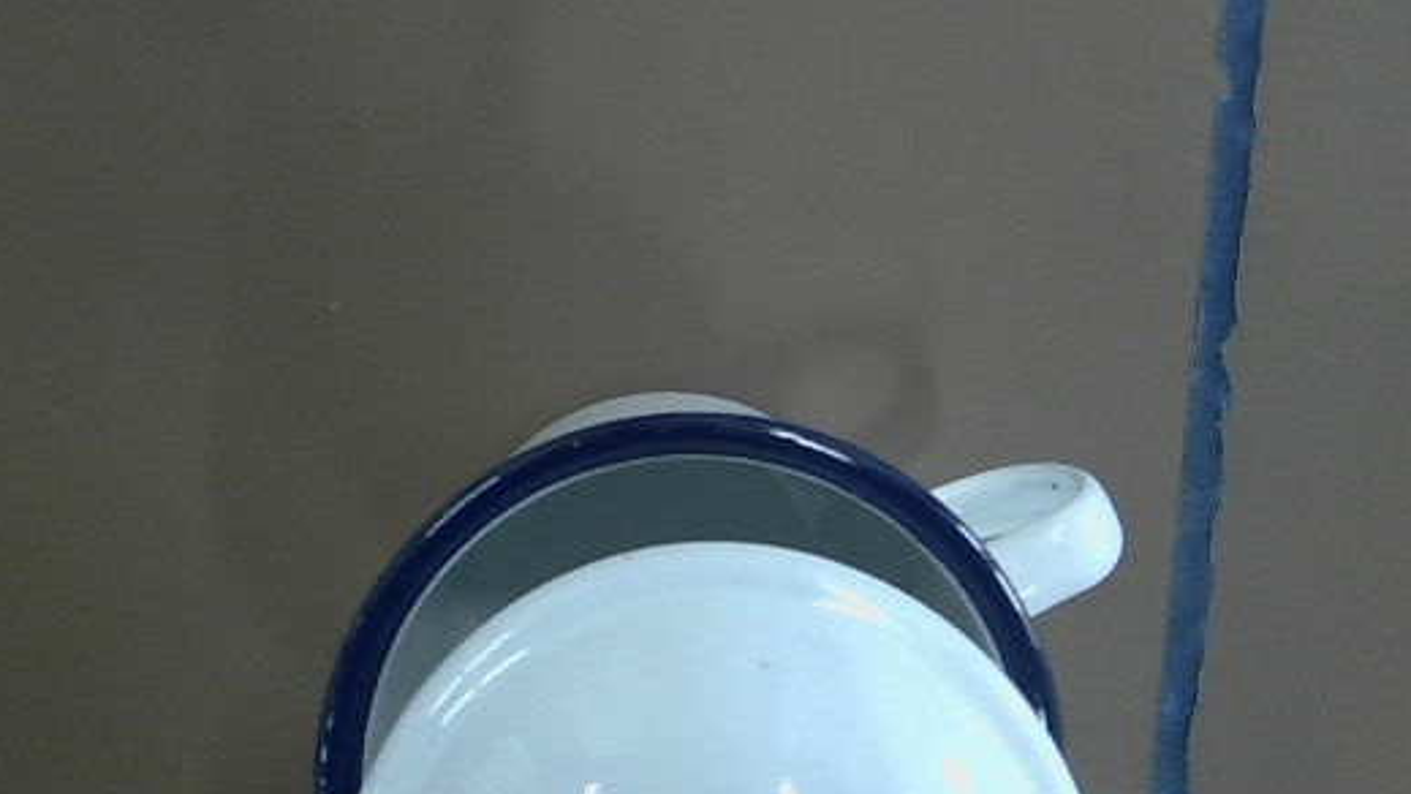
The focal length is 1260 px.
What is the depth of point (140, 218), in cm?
28.5
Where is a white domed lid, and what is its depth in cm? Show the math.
Position in the image: (713, 751)
Opposite edges: (379, 760), (1061, 760)
Apparent span = 1061 - 379 = 682 px
Actual span ~ 8.1 cm
Depth = focal length * actual span / apparent span = 1260 * 8.1 / 682 = 15.0 cm
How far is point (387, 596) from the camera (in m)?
0.185
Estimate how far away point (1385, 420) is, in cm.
28.8
